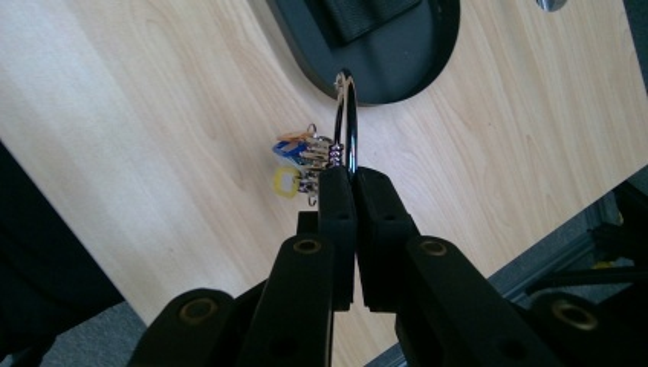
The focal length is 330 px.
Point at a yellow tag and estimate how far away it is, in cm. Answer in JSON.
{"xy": [286, 175], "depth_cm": 30.1}
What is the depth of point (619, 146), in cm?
40.2
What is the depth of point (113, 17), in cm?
25.5
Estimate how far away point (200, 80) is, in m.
0.276
